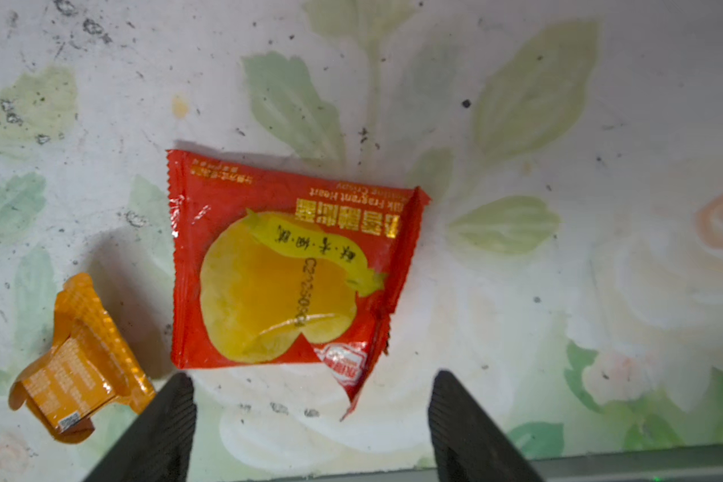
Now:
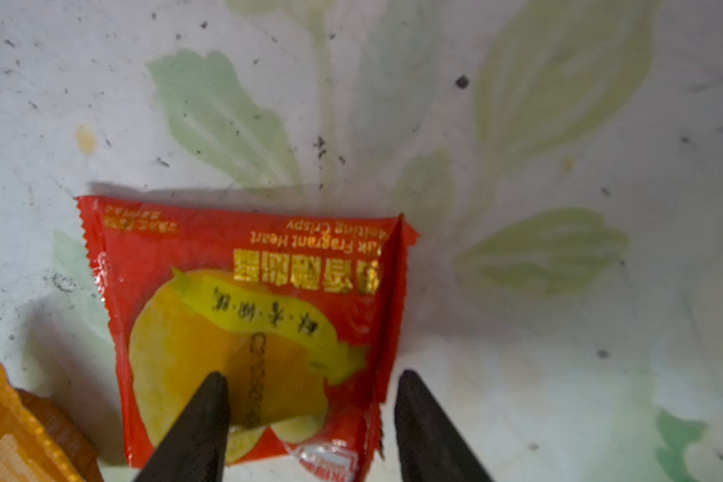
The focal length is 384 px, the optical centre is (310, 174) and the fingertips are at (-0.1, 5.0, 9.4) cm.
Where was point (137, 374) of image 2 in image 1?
[205, 287]
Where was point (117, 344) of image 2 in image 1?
[181, 269]
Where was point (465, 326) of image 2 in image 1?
[448, 273]
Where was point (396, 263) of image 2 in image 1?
[411, 219]
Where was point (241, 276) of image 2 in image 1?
[300, 218]
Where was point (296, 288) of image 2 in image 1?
[341, 229]
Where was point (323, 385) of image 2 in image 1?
[354, 296]
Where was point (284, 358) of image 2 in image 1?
[328, 276]
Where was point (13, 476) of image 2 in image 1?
[68, 376]
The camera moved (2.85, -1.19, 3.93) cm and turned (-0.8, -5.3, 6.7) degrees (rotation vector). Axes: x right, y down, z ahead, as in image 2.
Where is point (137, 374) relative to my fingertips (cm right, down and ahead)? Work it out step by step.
Same point in image 1: (205, 287)
Lens distortion: small
With the camera's turn undone = (205, 287) rotated by (0.8, 5.3, -6.7) degrees = (256, 288)
Disparity in x = 256 − 137 = 119 px
Pixels from centre = 256 − 310 = -54 px
Depth = (focal length × move right − pixels from centre × move ahead) ÷ disparity = (384 × 2.85 − (-54) × 3.93) ÷ 119 = (1094.4 − (-212.22)) ÷ 119 = 1306.62 ÷ 119 = 11.0 cm
Right of the camera ≈ -4.9 cm
Down from the camera ≈ 5.3 cm
From the fingertips = (right, down, depth) − fingertips = (-4.9, 5.3, 11.0) − (-0.1, 5.0, 9.4) = (-4.8, 0.3, 1.6) cm
Between the fingers? maybe
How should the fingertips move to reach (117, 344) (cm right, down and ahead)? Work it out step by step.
Same point in image 1: (181, 269)
Lens distortion: small
With the camera's turn undone = (181, 269) rotated by (0.8, 5.3, -6.7) degrees = (231, 273)
Disparity in x = 231 − 117 = 114 px
Pixels from centre = 231 − 310 = -79 px
Depth = (focal length × move right − pixels from centre × move ahead) ÷ disparity = (384 × 2.85 − (-79) × 3.93) ÷ 114 = (1094.4 − (-310.47)) ÷ 114 = 1404.87 ÷ 114 = 12.3 cm
Right of the camera ≈ -6.2 cm
Down from the camera ≈ 5.1 cm
From the fingertips = (right, down, depth) − fingertips = (-6.2, 5.1, 12.3) − (-0.1, 5.0, 9.4) = (-6.1, 0.1, 2.9) cm
Between the fingers? no
